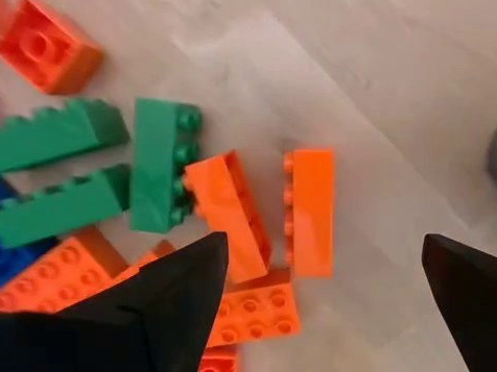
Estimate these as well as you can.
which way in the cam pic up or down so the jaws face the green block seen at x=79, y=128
up
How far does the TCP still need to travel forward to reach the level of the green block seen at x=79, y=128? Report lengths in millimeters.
~52mm
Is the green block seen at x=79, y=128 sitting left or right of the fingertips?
left
